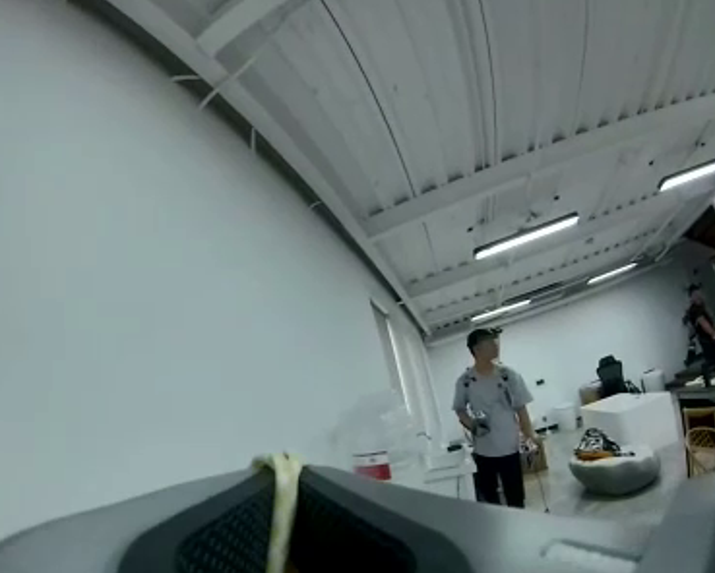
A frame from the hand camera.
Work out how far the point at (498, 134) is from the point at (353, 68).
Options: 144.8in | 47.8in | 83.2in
47.8in

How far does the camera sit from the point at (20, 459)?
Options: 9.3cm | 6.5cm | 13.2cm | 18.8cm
18.8cm

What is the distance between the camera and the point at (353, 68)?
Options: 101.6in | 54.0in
54.0in

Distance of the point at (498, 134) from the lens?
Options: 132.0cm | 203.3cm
203.3cm

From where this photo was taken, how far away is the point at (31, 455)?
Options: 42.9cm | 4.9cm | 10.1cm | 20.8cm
20.8cm

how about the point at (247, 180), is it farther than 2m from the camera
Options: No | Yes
No

